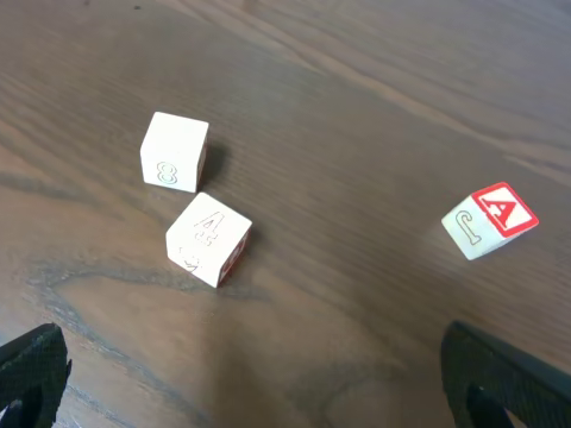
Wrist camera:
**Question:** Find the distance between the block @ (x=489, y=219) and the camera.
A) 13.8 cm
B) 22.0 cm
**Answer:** B

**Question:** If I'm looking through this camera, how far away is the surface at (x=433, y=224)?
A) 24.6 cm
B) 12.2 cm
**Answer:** A

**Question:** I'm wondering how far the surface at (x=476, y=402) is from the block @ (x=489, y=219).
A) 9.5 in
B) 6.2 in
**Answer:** B

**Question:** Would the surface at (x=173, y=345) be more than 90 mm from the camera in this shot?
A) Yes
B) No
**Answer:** A

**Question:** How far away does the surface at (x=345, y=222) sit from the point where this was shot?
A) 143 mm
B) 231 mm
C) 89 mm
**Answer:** B

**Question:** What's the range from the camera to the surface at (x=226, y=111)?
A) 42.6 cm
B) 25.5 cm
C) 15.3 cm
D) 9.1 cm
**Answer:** B

